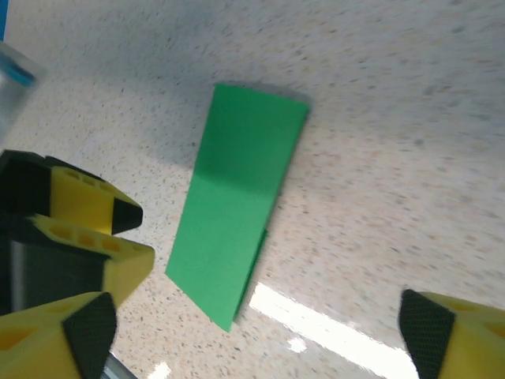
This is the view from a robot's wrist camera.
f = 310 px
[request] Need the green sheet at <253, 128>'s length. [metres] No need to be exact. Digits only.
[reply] 0.19
